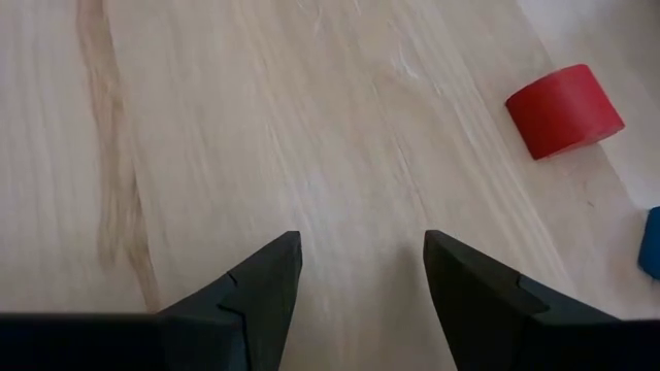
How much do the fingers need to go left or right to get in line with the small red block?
The left/right displacement of the small red block relative to the tool tip is 3.1 inches right.

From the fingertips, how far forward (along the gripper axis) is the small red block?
The fingertips would draw level with the small red block after a forward move of 1.3 inches.

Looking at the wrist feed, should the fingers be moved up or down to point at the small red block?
In this camera frame, the fingers aim at the small red block once they move up.

